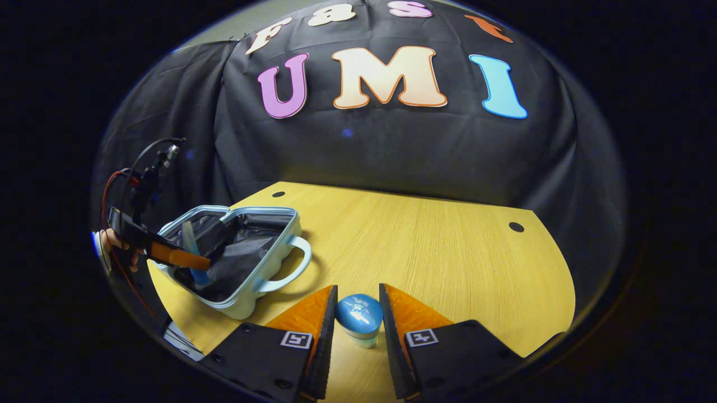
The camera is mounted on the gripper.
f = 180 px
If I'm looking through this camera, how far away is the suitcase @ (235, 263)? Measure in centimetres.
32.0 centimetres
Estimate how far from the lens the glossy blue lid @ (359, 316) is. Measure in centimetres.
9.8 centimetres
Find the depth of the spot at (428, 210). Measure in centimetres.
54.5 centimetres
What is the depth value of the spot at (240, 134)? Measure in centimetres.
75.1 centimetres
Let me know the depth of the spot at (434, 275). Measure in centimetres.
30.3 centimetres
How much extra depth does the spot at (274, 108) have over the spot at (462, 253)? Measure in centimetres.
26.9 centimetres
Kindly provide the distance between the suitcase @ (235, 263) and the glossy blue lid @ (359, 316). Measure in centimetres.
36.3 centimetres
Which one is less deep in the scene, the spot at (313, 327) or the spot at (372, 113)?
the spot at (313, 327)
